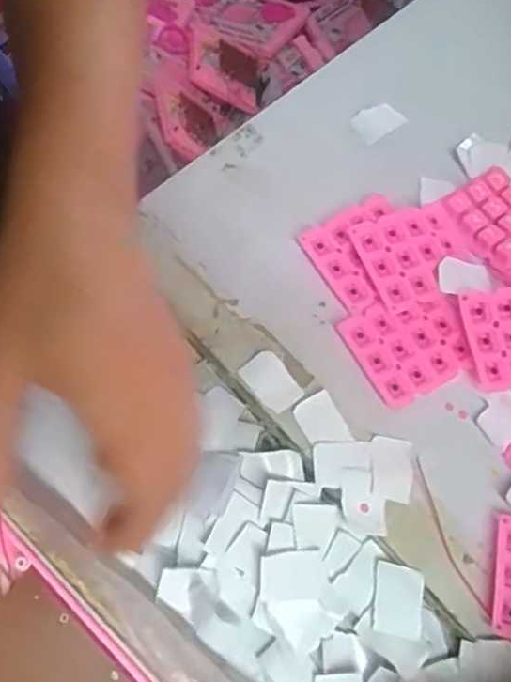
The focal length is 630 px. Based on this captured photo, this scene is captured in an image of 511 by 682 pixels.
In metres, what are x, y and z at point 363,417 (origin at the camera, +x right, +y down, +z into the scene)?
(0.051, 0.036, 0.323)

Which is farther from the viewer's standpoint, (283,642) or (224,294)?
(224,294)

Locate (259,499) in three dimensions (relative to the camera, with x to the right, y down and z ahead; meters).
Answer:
(0.000, 0.073, 0.310)

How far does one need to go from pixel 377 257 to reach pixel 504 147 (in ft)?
0.413

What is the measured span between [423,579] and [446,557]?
0.016m

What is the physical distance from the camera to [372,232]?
13.32 inches

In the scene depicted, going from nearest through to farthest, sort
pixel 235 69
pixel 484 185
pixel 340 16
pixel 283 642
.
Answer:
pixel 283 642
pixel 484 185
pixel 235 69
pixel 340 16

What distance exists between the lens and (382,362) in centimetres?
33.0

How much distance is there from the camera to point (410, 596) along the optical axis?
1.006ft

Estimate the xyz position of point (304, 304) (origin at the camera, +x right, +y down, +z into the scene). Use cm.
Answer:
(2.4, -2.0, 33.8)

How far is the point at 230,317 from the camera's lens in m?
0.327

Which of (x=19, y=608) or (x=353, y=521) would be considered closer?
(x=19, y=608)

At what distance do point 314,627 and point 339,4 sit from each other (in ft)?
3.620

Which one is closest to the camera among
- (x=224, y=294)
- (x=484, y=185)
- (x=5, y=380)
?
(x=5, y=380)

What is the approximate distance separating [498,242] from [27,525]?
277mm

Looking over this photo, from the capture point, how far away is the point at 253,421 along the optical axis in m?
0.328

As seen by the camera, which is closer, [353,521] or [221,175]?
[353,521]

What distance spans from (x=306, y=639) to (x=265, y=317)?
0.149 metres

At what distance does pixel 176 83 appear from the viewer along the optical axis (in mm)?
842

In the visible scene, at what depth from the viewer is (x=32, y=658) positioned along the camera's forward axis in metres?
0.252

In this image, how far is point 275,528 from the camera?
0.303 meters

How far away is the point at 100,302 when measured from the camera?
0.741ft

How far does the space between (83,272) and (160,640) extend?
15.6 cm
